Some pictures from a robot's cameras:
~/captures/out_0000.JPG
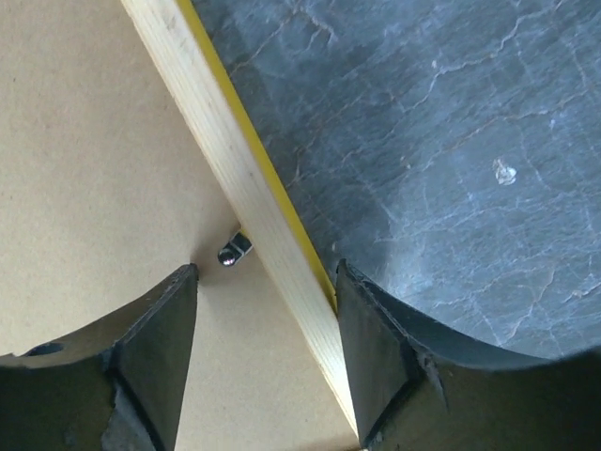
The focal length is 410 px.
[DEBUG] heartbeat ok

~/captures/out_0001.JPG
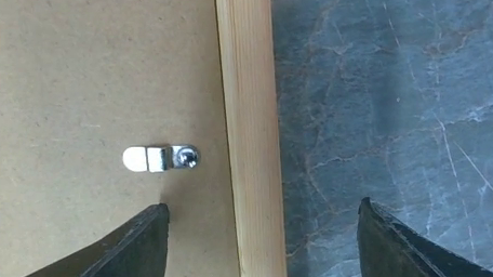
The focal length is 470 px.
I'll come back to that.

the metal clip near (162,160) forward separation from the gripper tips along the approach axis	0.7 inches.
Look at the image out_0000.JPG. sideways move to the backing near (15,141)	3.8 inches left.
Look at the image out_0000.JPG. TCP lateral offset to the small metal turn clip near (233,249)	0.5 inches left.
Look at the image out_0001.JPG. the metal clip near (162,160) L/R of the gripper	Left.
